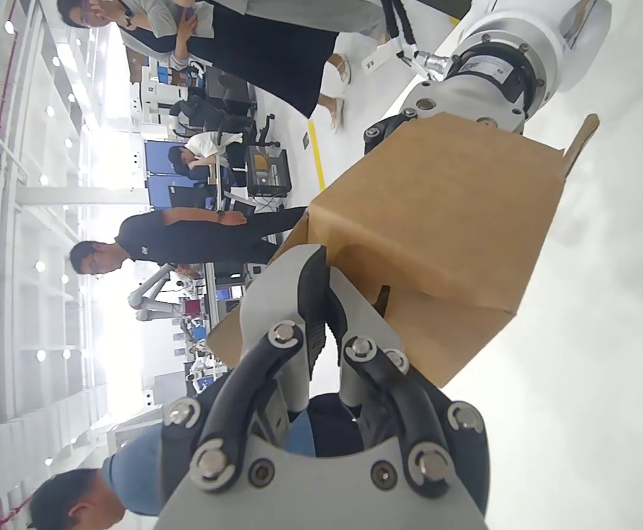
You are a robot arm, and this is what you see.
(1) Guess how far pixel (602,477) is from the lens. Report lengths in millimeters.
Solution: Depth: 327 mm.
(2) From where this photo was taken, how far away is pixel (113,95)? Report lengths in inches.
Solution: The camera is 253.4 in from pixel (113,95).
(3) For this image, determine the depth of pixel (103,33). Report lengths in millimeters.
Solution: It's roughly 6038 mm from the lens.
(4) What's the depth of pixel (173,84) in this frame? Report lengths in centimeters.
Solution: That's 418.8 cm.
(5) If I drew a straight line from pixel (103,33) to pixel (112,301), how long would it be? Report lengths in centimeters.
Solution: Straight line: 594.6 cm.
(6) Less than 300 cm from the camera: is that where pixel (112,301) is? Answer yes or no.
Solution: No
